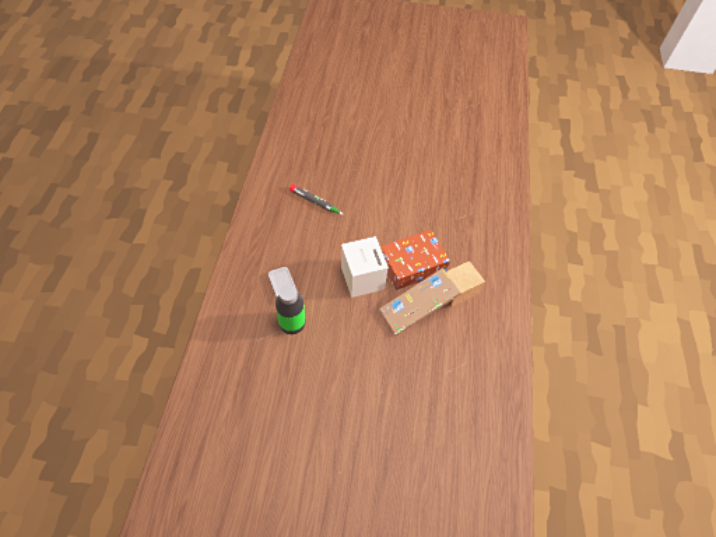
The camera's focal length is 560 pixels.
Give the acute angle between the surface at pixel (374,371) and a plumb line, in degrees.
Roughly 90 deg.

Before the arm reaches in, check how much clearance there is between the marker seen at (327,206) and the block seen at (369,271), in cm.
Roughly 12 centimeters.

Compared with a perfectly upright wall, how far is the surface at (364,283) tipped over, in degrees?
Roughly 0 deg.

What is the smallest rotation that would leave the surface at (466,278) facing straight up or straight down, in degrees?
Roughly 0 deg.

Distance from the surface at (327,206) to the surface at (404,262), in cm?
Roughly 21 centimeters.

